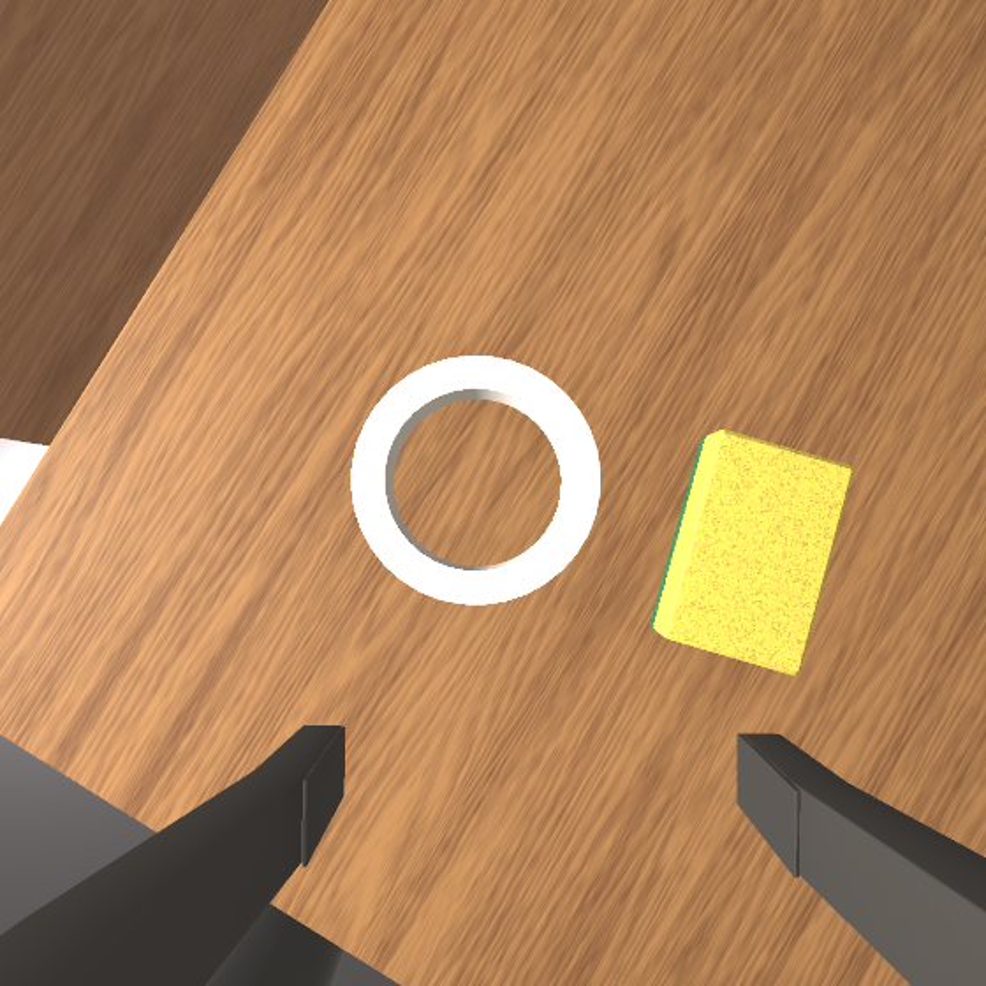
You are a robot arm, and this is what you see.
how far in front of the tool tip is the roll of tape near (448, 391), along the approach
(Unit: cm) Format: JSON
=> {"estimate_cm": 11.6}
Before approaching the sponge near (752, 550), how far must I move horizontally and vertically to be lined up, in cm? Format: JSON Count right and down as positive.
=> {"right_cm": 9.4, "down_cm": -4.1}
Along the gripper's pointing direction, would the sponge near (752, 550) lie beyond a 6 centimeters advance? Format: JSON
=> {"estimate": true}
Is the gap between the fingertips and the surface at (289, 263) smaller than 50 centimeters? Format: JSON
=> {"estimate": true}
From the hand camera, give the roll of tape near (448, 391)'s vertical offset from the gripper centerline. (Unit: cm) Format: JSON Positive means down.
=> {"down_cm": -10.7}
